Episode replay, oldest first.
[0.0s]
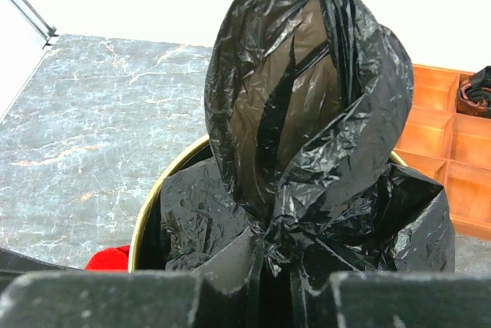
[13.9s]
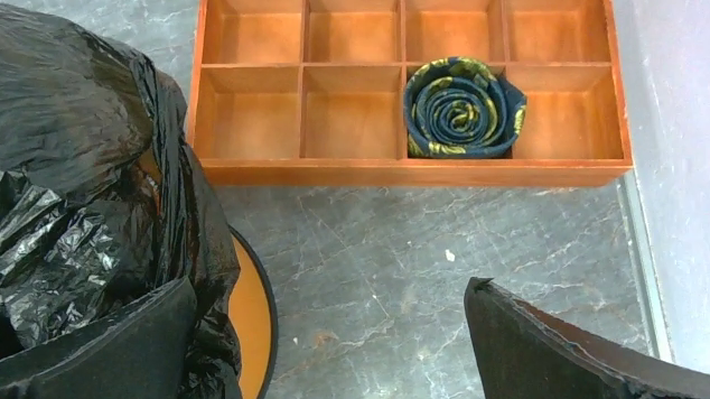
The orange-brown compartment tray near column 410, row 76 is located 297 mm from the end effector's fingertips.
